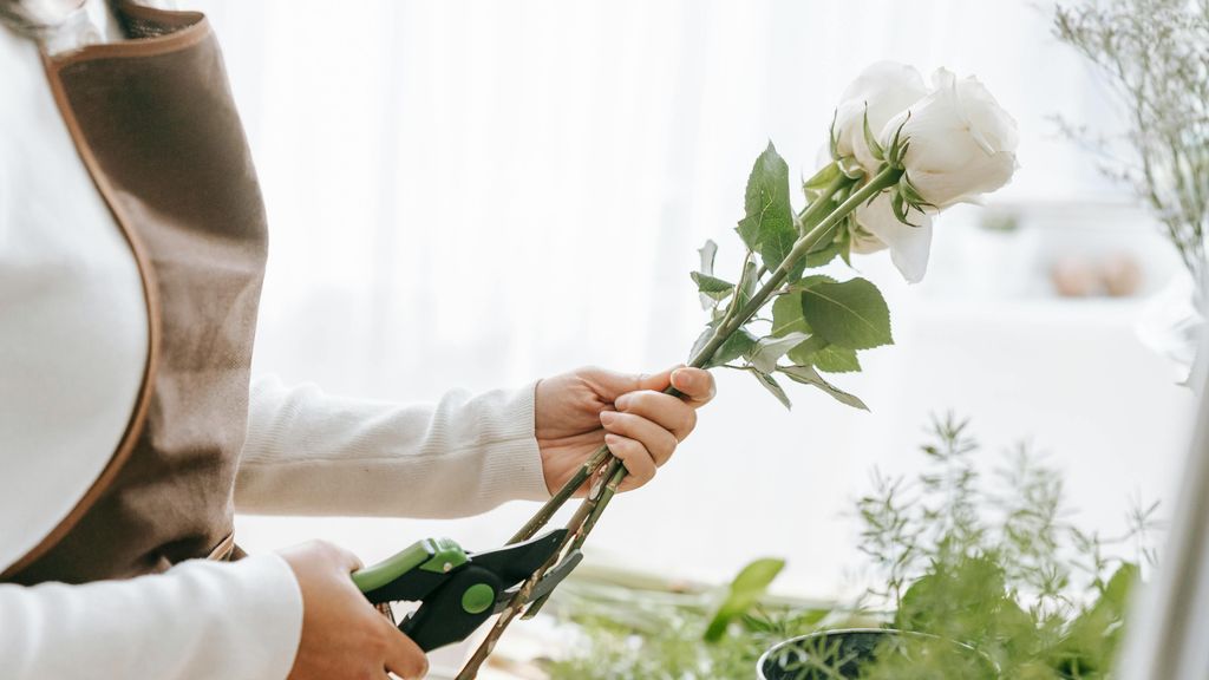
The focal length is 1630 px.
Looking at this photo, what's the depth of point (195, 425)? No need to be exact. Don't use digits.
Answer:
One hundred six centimetres.
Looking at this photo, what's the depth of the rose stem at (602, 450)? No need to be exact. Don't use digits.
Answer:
One hundred thirteen centimetres.
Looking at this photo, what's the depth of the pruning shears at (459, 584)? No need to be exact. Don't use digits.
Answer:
One hundred centimetres.
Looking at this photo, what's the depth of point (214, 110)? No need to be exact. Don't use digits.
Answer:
One hundred ten centimetres.
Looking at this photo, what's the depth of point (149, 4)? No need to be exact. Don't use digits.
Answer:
One hundred eleven centimetres.
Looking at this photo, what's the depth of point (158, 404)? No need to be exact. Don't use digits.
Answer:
One hundred two centimetres.
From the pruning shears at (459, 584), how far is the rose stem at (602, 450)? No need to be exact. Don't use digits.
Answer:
Seventeen centimetres.
